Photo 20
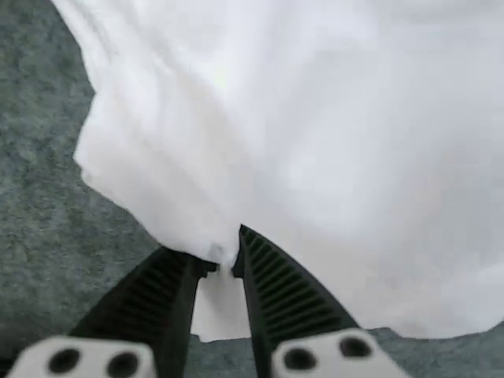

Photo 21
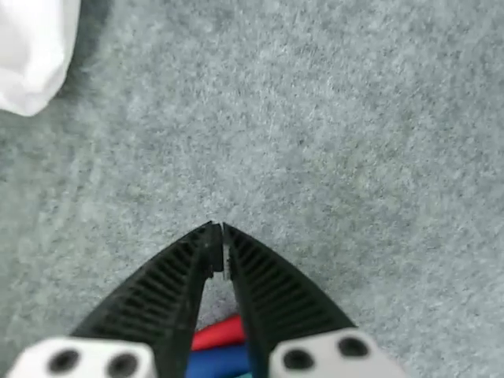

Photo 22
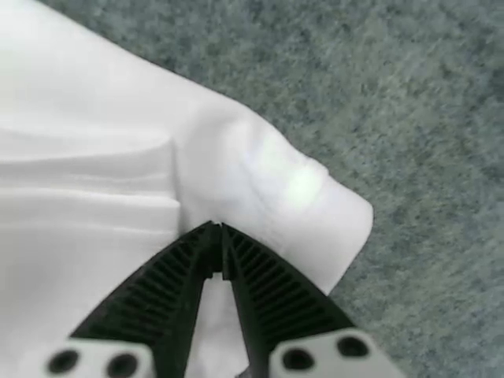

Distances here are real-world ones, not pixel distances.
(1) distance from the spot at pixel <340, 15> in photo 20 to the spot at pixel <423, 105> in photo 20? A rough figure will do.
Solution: Approximately 5 centimeters.
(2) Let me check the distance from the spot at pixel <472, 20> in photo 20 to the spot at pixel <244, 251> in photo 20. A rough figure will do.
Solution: They're about 11 centimeters apart.
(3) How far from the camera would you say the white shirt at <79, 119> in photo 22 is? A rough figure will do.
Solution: Roughly 10 centimeters.
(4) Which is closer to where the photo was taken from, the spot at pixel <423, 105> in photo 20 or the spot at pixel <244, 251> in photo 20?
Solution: I'd say the spot at pixel <244, 251> in photo 20.
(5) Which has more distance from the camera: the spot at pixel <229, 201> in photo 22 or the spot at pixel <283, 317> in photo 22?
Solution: I'd go with the spot at pixel <229, 201> in photo 22.
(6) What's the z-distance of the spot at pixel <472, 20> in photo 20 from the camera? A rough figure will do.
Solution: About 12 centimeters.
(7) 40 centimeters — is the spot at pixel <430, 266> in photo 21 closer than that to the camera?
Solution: yep
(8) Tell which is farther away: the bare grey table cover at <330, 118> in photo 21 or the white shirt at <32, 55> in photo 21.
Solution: The bare grey table cover is further away.
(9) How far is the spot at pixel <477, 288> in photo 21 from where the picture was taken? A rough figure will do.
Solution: Looks like 21 centimeters.
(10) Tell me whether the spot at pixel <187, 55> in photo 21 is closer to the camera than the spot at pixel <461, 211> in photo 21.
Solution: yep
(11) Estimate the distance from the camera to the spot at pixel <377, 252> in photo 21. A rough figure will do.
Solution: Depth: 19 centimeters.
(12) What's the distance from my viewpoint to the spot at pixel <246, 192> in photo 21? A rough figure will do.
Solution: Estimated at 17 centimeters.
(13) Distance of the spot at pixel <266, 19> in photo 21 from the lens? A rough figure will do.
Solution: Roughly 14 centimeters from the viewpoint.
